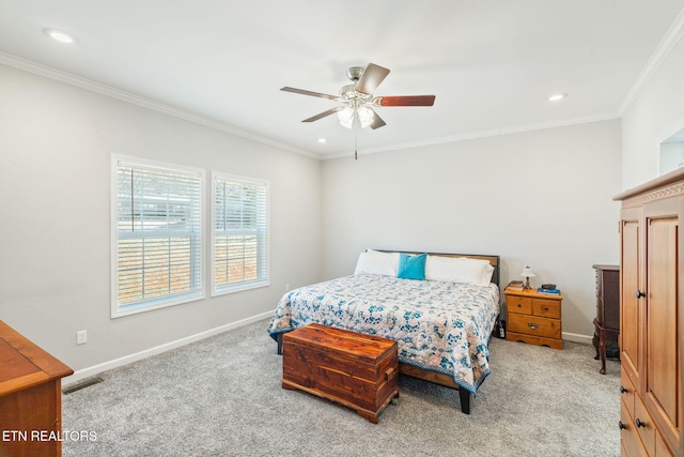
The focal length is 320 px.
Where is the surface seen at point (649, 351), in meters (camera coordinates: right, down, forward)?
(1.01, 0.40, 1.04)

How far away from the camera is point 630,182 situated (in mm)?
3266

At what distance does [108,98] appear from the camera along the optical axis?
302cm

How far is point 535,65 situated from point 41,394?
3435mm

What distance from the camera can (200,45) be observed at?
229 centimetres

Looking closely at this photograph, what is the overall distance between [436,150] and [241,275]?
11.0 feet

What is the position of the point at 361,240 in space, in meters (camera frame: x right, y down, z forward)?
(0.34, 0.20, 5.39)

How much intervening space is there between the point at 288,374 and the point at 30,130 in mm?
2897

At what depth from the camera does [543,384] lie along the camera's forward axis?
2.75 meters

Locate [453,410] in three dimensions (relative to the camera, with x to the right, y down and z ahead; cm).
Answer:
(84, 136, 238)

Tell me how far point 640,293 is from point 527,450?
1.40 metres

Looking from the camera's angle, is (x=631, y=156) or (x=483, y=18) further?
(x=631, y=156)

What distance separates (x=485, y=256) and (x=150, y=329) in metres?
4.14

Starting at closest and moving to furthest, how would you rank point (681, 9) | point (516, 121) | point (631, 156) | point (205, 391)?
point (681, 9)
point (205, 391)
point (631, 156)
point (516, 121)

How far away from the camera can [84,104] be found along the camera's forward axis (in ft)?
9.43

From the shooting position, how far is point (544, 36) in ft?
7.11

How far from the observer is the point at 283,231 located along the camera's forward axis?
5020mm

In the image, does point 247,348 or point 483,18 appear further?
point 247,348

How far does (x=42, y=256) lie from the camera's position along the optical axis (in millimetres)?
2627

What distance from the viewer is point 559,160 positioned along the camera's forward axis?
3.87 metres

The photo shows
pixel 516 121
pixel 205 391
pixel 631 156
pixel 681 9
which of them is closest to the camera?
pixel 681 9

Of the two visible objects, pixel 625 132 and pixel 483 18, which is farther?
pixel 625 132

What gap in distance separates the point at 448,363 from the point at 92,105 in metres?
3.82
